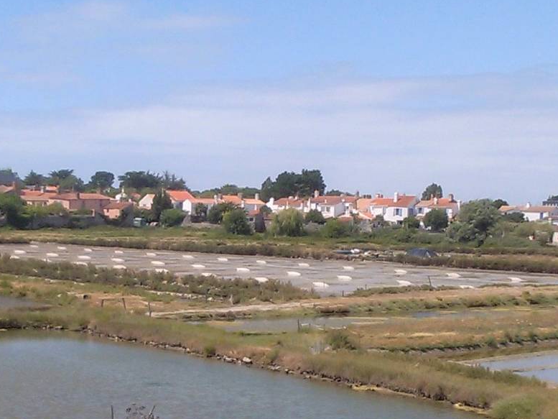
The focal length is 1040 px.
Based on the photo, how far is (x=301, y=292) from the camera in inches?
1568

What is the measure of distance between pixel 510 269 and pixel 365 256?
11.0 m

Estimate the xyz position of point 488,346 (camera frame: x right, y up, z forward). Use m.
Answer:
(5.51, -3.61, 27.34)

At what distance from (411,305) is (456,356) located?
1148cm

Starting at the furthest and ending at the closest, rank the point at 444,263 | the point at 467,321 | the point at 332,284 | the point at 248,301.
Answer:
the point at 444,263 → the point at 332,284 → the point at 248,301 → the point at 467,321

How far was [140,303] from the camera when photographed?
35149 millimetres

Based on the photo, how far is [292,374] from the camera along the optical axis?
22098mm

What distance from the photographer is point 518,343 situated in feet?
92.7

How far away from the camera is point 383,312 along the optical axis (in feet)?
115

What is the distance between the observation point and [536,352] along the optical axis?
2731 cm

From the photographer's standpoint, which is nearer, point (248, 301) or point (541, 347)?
point (541, 347)

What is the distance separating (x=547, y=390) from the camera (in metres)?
20.0

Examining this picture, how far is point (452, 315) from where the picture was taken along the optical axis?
3492 cm

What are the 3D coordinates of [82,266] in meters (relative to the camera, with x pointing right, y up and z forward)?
(-9.09, -2.67, 48.28)

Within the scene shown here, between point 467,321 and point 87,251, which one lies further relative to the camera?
point 87,251

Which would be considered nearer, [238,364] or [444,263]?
[238,364]

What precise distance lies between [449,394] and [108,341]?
1014 centimetres

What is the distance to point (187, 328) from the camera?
26.5 m

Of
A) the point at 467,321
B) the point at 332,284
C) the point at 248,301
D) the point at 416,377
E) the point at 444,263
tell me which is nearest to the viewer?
the point at 416,377

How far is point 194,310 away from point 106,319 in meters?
4.86

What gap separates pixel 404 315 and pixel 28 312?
12.2 m

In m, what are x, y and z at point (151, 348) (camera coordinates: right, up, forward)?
(-3.12, -3.41, 25.43)

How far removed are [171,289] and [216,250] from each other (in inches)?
1272
